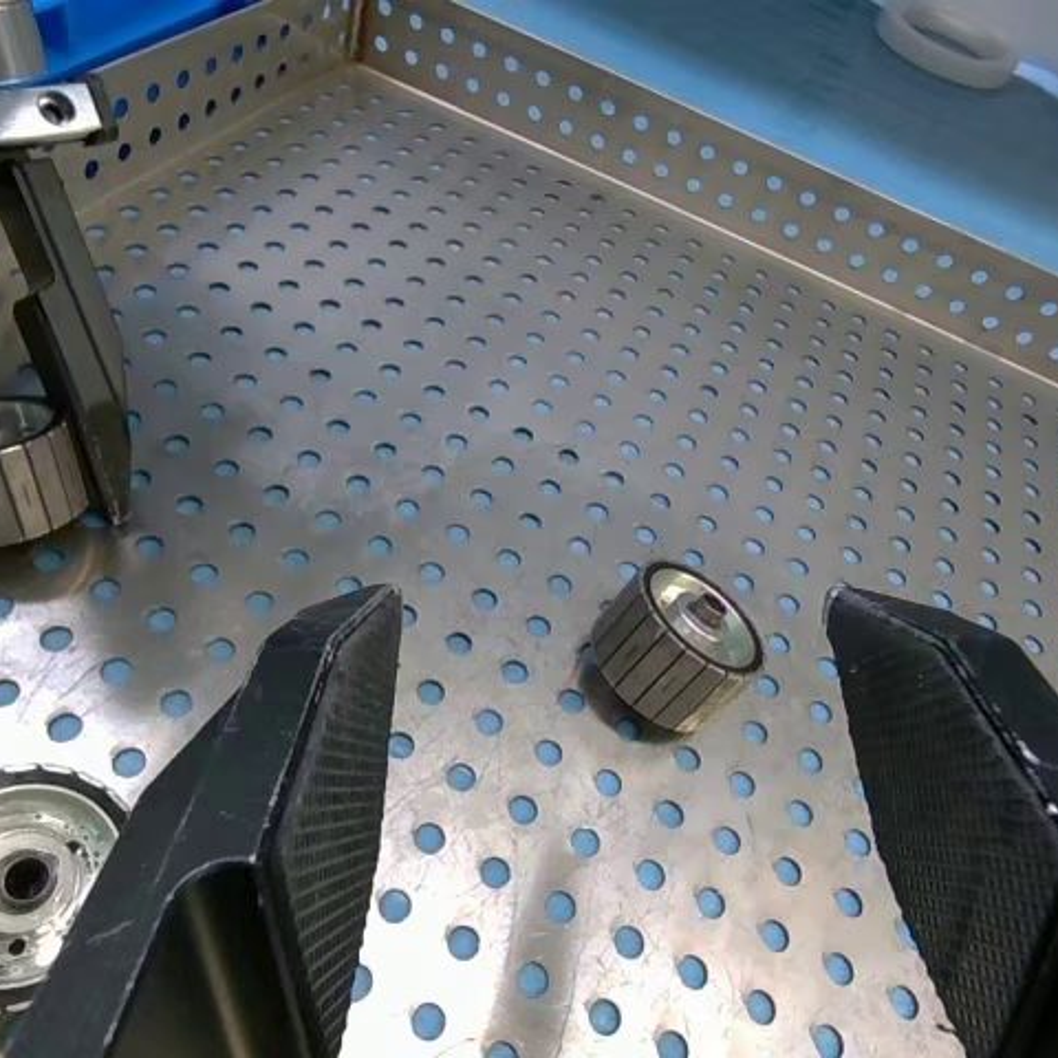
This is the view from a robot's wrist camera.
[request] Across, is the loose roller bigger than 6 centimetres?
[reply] no
